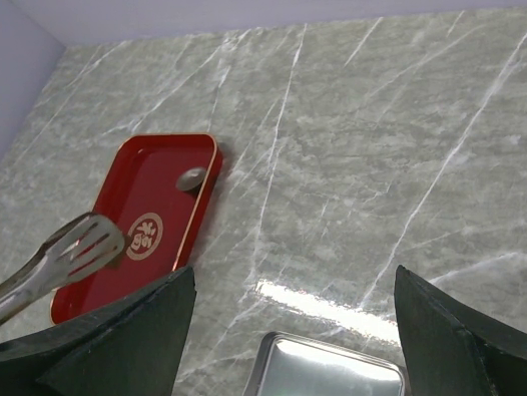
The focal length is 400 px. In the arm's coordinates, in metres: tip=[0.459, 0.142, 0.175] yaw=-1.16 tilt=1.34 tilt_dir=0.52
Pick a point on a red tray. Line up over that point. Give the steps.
Red tray: at (159, 218)
Going straight down, the gripper lands at: (400, 341)
Gap right in the picture ≈ -0.251 m
Gap up in the picture ≈ 0.148 m
Picture right, in the arm's axes = (cos(yaw), sin(yaw)) = (cos(-1.16), sin(-1.16)) = (0.399, -0.917)
Picture up, in the arm's axes = (-sin(yaw), cos(yaw)) = (0.917, 0.399)
Move = gap right × picture right + gap up × picture up = -0.251 × (0.399, -0.917) + 0.148 × (0.917, 0.399) = (0.036, 0.289) m
Target = tip + move = (0.459, 0.142) + (0.036, 0.289) = (0.495, 0.431) m
Length of the move = √(0.036² + 0.289²) = 0.291 m
Lined up before the move (within 0.02 m)? 0.291 ≥ 0.02, so no
